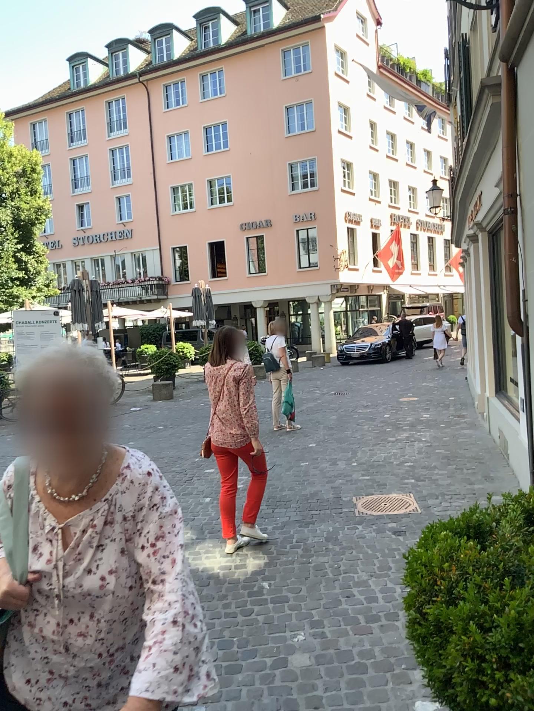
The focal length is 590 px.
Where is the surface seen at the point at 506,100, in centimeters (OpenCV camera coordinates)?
(175, -186, 436)

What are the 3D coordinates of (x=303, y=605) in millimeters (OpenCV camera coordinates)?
(194, 1396, 3283)

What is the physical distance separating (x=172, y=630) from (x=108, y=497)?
0.32 meters

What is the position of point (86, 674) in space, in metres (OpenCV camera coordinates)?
(-0.40, 0.71, 1.31)

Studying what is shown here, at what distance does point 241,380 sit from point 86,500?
2849 mm

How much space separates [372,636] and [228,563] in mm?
1365

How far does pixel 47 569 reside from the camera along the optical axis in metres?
1.32

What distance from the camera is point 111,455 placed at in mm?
1370

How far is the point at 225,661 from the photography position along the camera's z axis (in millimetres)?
2824

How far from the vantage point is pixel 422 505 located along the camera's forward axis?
4.68 m

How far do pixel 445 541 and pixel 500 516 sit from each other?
19 cm

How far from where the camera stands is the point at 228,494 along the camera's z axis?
427 cm

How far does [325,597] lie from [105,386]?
251 cm

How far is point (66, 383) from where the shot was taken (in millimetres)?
1241

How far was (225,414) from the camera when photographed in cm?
416

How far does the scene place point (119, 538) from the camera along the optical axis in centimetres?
130

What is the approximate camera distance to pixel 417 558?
137 cm

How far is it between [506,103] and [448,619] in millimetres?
4201
